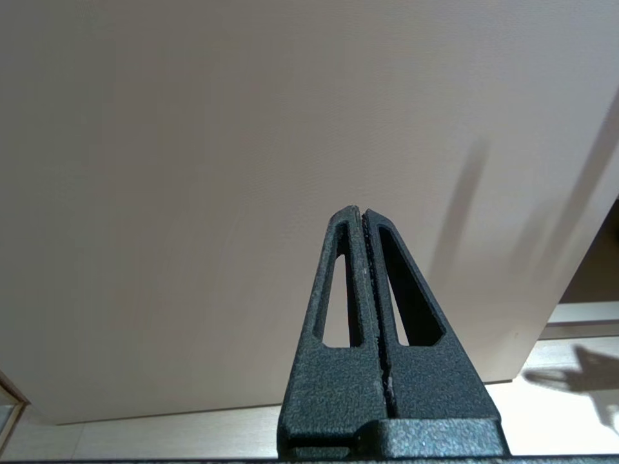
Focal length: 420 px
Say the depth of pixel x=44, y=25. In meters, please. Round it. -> The camera is 0.37m from pixel x=44, y=25.
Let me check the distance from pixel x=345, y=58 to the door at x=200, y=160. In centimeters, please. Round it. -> I get 19cm.
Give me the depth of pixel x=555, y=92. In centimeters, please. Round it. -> Estimated at 45cm.
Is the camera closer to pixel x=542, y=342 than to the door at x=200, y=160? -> No
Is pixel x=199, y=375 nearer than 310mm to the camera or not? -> No
